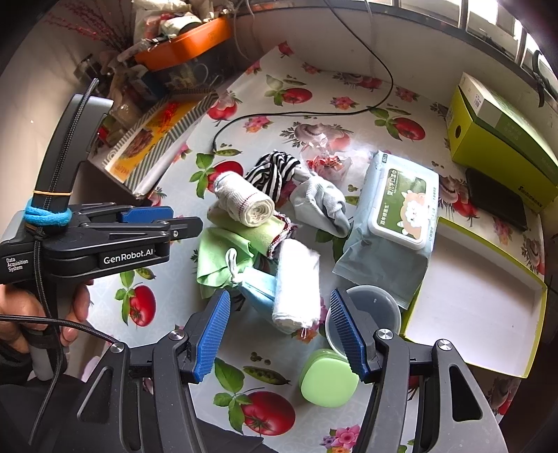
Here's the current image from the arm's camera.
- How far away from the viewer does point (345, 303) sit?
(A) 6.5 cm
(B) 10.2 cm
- B
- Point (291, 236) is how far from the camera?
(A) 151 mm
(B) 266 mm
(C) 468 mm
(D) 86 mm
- B
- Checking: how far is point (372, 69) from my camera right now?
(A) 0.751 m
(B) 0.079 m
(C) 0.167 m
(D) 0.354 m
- D
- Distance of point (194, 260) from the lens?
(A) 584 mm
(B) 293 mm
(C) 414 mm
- B
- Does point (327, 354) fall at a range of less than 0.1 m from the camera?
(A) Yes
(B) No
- B
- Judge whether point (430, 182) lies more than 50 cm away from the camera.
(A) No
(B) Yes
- A
